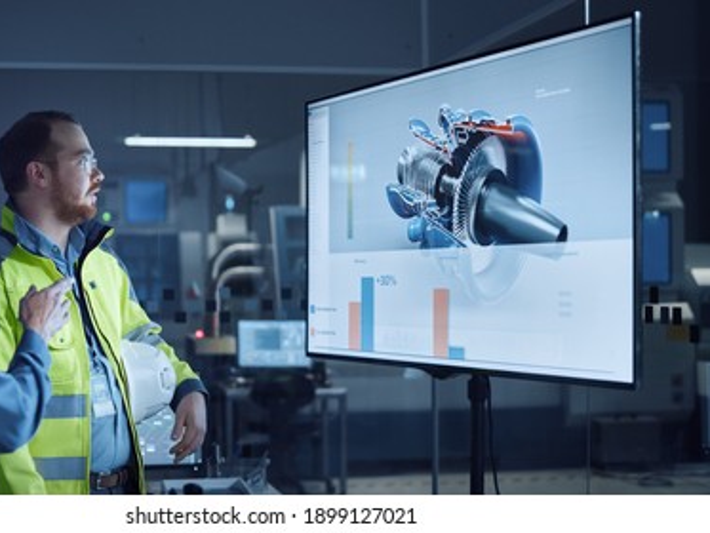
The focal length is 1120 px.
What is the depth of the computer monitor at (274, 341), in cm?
469.9
